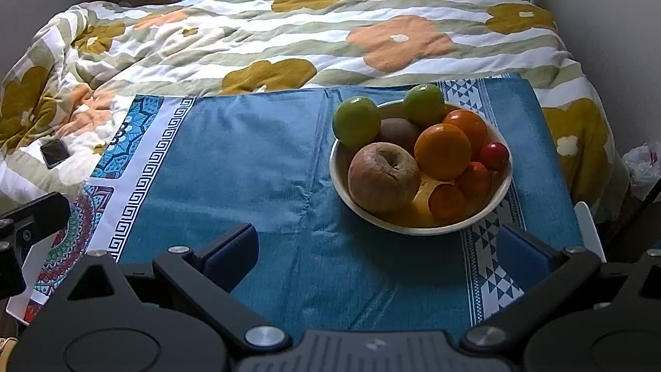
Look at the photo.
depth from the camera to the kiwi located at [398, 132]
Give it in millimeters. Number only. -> 439
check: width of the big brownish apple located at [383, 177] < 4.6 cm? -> No
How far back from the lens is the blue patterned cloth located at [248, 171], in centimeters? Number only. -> 45.9
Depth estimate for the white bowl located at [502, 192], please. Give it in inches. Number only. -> 14.5
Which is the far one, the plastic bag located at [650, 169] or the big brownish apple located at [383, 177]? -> plastic bag
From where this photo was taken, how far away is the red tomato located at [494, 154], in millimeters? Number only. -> 392
